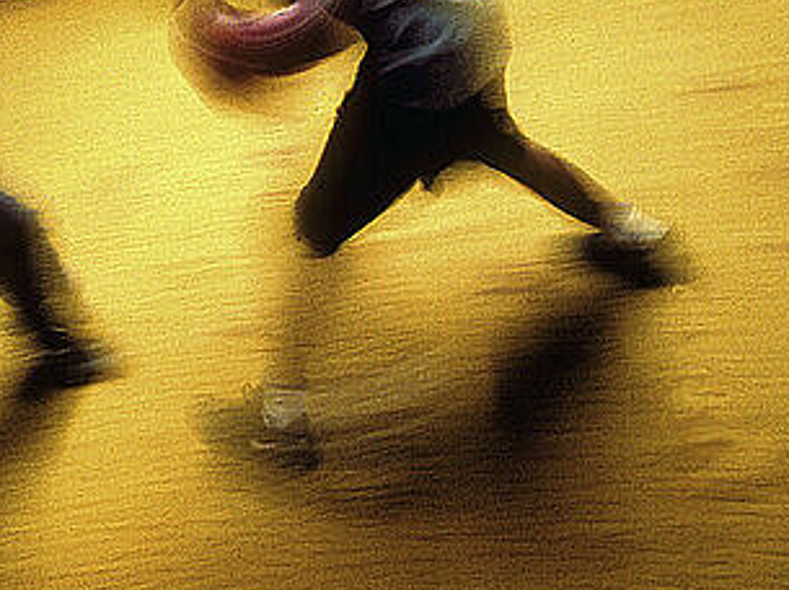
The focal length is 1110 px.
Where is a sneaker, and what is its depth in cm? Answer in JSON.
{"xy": [637, 249], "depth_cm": 279.7}
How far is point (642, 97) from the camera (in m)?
3.573
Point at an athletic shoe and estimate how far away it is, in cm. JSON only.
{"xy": [71, 366], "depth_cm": 301.5}
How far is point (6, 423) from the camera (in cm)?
293.6
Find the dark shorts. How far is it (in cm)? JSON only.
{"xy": [394, 156], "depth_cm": 250.0}
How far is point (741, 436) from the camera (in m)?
2.386
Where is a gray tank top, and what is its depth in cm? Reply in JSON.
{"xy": [425, 11], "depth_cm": 235.9}
